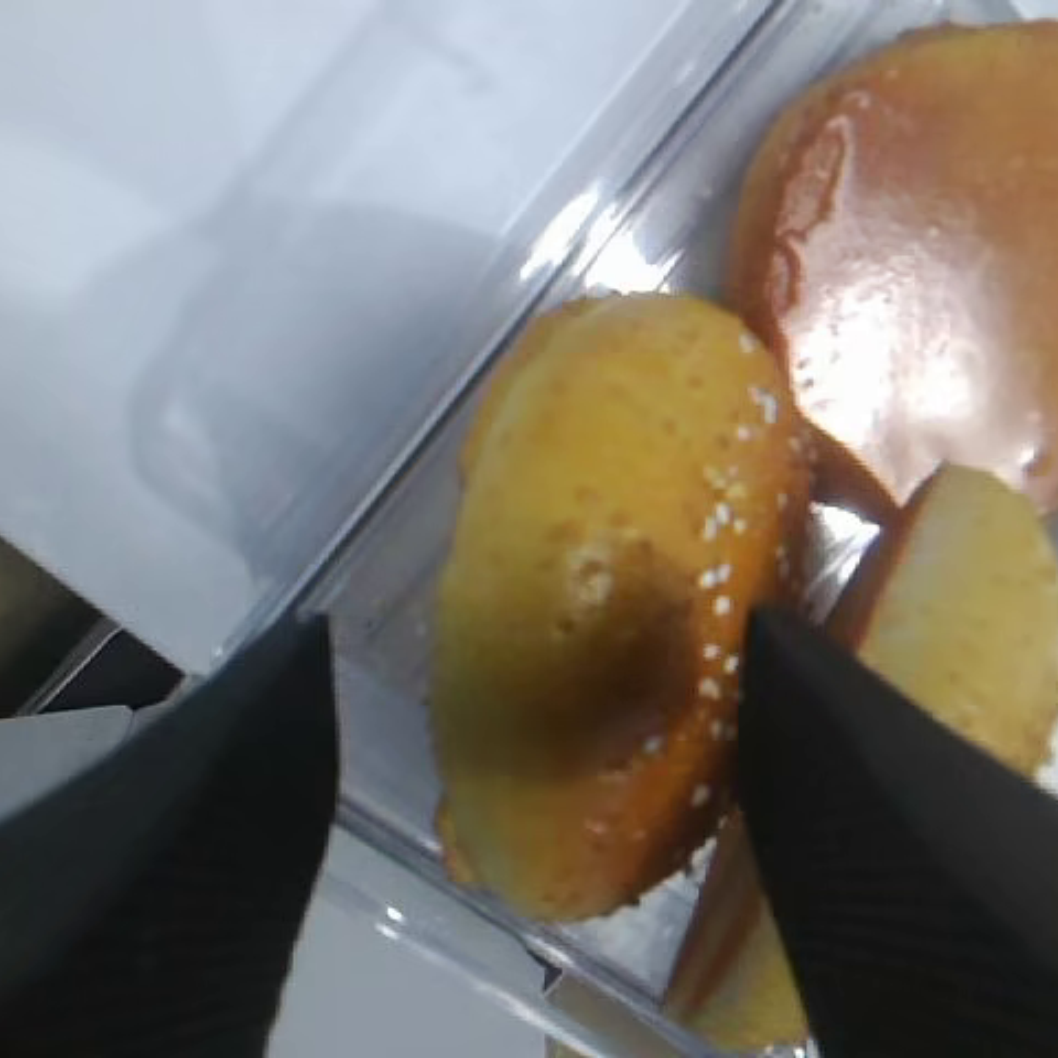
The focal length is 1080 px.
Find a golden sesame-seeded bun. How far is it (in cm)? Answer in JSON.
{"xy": [638, 474], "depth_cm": 12.2}
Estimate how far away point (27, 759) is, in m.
0.850
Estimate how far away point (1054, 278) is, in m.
0.191
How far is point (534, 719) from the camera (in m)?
0.119
